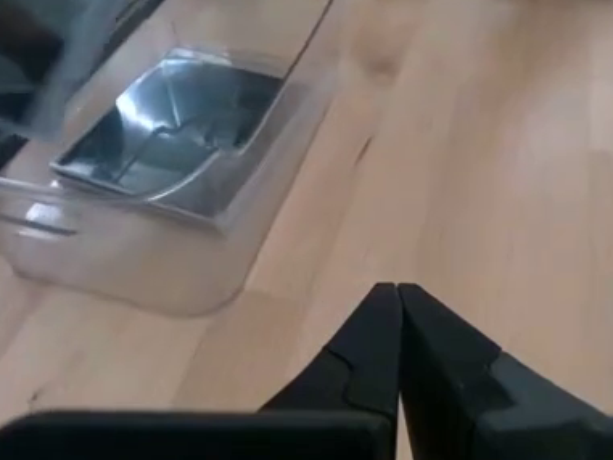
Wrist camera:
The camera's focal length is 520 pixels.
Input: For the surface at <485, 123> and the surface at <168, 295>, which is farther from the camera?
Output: surface at <485, 123>
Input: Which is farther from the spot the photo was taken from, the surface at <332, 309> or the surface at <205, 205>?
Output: surface at <205, 205>
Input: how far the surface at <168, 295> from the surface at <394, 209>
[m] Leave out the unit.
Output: 0.139
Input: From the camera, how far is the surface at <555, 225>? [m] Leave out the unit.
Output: 0.295
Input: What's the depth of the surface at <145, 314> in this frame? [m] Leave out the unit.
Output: 0.279
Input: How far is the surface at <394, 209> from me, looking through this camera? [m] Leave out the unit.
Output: 0.312
